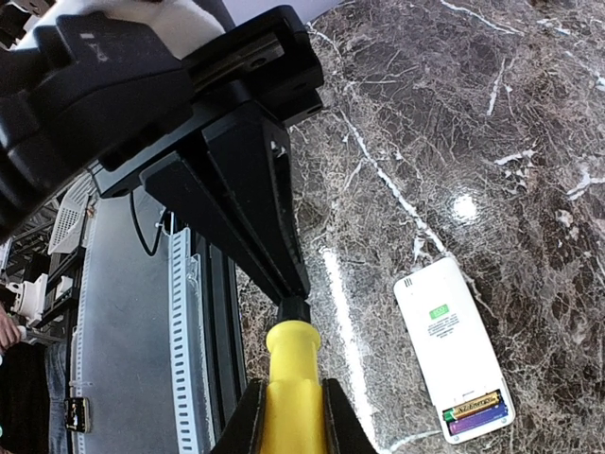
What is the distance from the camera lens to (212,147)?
0.100 metres

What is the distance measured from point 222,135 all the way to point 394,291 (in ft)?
0.695

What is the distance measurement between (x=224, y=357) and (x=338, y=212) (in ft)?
0.661

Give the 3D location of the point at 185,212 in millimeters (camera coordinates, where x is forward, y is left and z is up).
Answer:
(112, 39, 6)

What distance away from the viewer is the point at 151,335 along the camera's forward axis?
42.3 centimetres

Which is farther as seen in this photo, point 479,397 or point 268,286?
point 479,397

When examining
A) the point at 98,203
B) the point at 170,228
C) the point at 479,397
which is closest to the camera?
the point at 479,397

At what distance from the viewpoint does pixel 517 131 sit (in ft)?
0.785

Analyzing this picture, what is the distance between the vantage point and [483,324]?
0.209 m

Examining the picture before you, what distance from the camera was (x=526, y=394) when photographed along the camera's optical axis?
170 millimetres

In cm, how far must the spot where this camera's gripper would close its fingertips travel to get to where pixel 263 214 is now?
6.1

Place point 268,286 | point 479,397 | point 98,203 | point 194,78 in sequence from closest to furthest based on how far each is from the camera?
point 194,78, point 268,286, point 479,397, point 98,203

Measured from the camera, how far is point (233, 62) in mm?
100

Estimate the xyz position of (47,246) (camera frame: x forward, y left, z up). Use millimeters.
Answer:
(2799, 2650, -199)

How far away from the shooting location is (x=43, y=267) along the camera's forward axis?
2600 millimetres

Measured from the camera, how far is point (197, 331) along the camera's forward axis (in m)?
0.372

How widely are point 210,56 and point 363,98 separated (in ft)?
0.994

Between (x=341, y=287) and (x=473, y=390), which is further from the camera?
(x=341, y=287)

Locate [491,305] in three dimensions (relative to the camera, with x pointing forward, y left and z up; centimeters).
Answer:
(21.1, -15.1, -5.9)

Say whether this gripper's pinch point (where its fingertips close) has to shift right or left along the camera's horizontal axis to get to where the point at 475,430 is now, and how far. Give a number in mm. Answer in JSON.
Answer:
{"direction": "right", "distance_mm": 127}

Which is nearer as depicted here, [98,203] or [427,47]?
[427,47]

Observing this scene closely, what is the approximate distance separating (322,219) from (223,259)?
0.140 meters

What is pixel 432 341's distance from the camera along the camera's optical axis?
0.697 feet

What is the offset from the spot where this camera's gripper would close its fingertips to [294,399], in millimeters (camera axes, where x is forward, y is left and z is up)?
(-16, 0, 6)

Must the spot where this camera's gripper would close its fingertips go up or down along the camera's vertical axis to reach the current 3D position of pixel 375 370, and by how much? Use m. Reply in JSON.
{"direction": "down", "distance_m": 0.065}

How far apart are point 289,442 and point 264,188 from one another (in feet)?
0.253

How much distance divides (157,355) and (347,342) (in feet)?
0.929
